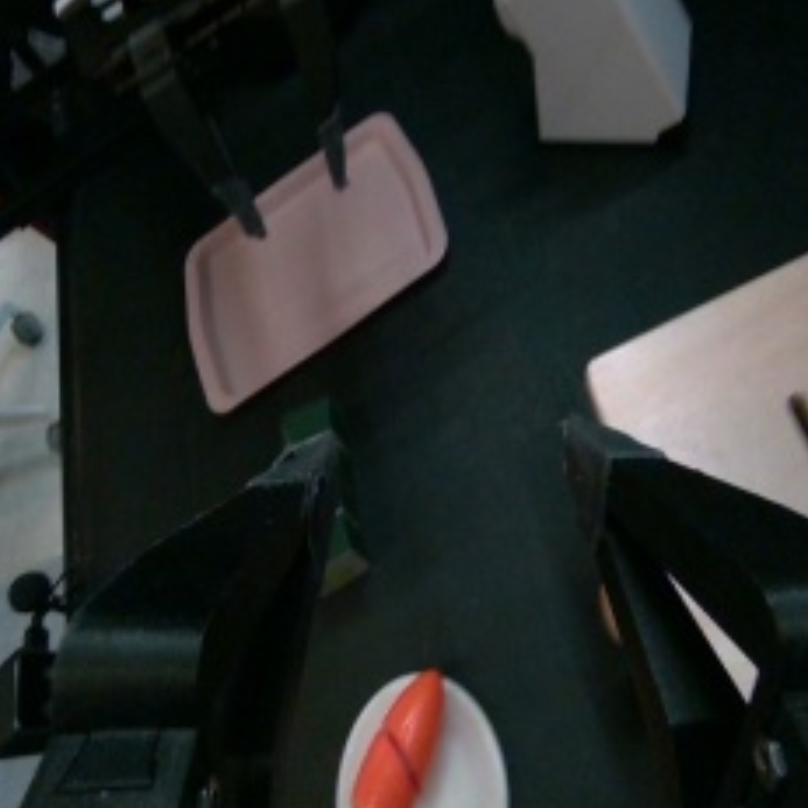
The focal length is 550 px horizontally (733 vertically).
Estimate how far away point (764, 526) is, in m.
0.087
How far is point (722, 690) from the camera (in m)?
0.104
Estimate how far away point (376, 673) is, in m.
0.363
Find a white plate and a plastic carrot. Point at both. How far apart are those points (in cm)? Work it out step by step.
White plate: at (466, 792), depth ≈ 31.9 cm
Plastic carrot: at (393, 771), depth ≈ 30.5 cm
Difference in the image plane ≈ 4.5 cm
Depth difference = 31.9 - 30.5 = 1.4 cm
Straight-line distance = √(difference in the image plane² + depth difference²) = √(4.5² + 1.4²) = 4.7 cm
